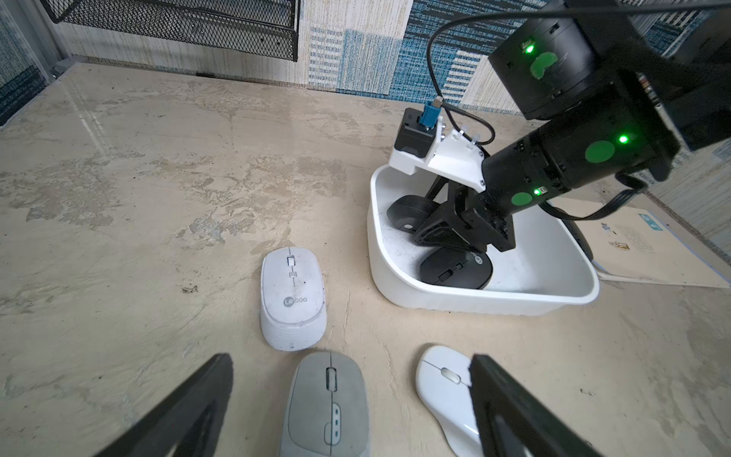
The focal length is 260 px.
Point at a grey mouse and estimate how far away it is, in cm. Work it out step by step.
Pixel: (328, 407)
Opposite edges: (287, 403), (368, 403)
Size in pixels = 368 - 287 = 81 px
Physical size ≈ 5.7 cm
Distance from the camera = focal length · physical size / size in pixels = 260 · 5.7 / 81 = 18.3 cm
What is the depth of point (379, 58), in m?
0.551
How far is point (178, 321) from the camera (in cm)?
21.8
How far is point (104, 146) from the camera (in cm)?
32.3
